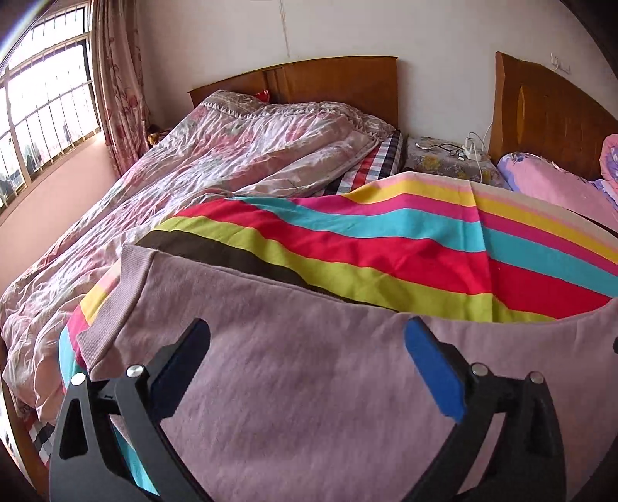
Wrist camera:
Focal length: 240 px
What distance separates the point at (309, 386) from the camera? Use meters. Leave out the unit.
0.140

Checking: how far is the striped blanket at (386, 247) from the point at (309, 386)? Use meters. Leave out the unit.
0.174

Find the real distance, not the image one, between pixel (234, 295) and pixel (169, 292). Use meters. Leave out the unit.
0.061

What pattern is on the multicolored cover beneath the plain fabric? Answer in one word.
Stripes

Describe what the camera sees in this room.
This is a bedroom with wooden headboards against a pale wall and rumpled bedding on the beds. A barred window with a patterned curtain is on the left. In front, between two black gripper fingers, a plain mauve-pink piece of fabric lies over a brightly colored cover.

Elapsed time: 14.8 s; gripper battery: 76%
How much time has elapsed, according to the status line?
The elapsed time is 14.8 s.

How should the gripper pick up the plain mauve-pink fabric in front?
Gently pinch a loose edge and lift.

